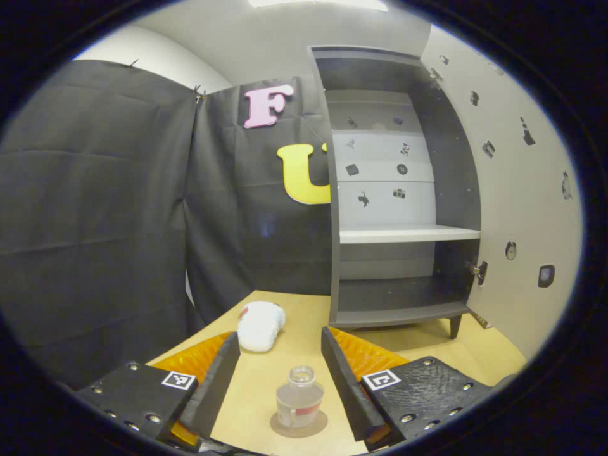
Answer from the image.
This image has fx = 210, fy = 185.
measured depth of the spot at pixel [431, 223] (millimeters): 665
shallower of the spot at pixel [192, 245] and the table @ [268, 373]: table @ [268, 373]
depth to the spot at pixel [229, 189] (millimeters): 969
the spot at pixel [290, 238] depth estimate (millimeters): 948
the spot at pixel [183, 136] vs the spot at pixel [448, 253] farther: spot at pixel [183, 136]
the spot at pixel [220, 311] depth estimate (millimeters): 1063
